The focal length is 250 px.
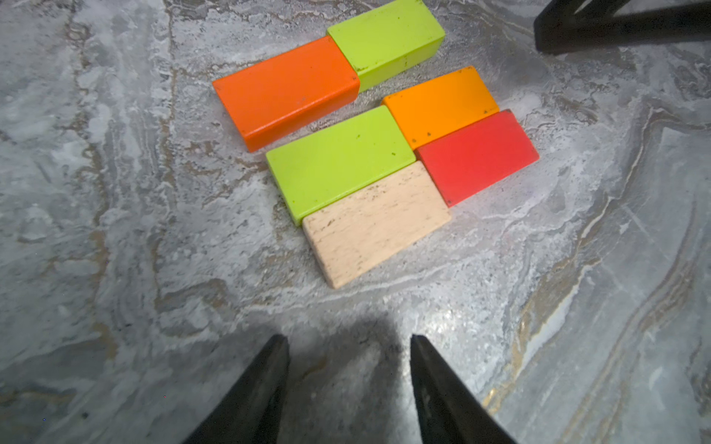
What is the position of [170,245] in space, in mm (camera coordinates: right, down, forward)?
(-69, 13, 95)

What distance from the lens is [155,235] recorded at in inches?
3.76

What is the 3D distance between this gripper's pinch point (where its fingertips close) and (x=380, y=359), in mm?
13

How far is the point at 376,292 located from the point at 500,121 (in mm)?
95

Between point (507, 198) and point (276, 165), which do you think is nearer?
point (276, 165)

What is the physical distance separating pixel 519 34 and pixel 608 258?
5.16 inches

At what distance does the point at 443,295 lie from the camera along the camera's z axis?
10.9cm

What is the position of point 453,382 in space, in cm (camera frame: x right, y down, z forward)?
(2.9, 4.5, 7.0)

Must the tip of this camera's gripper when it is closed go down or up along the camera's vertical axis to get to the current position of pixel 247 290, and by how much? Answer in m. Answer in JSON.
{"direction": "up", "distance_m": 0.021}

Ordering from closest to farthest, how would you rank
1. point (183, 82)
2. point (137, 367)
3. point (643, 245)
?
1. point (137, 367)
2. point (183, 82)
3. point (643, 245)

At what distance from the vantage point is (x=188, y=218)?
0.324ft

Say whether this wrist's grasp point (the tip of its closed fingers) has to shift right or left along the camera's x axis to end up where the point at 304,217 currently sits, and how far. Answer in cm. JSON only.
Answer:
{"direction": "left", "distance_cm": 1.8}

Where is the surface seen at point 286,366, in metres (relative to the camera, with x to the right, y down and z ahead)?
(-0.024, 0.055, 0.092)

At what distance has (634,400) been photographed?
113mm

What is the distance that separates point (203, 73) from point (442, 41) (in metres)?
0.119

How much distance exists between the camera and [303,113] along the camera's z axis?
10.7 centimetres

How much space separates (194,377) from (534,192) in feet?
0.555

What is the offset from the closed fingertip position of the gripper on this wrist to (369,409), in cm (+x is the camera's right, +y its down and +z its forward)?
(0.7, 2.0, -0.2)

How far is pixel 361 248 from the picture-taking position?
9.5cm

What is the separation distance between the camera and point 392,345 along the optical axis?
0.100 metres

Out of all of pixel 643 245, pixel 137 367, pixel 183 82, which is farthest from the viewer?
pixel 643 245

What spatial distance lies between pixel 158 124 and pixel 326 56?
7.7 cm

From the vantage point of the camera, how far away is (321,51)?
11.3 cm

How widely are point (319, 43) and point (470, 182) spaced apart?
0.296 ft

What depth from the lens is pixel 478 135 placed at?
0.115 metres

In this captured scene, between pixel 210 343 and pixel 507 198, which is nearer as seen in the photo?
pixel 210 343
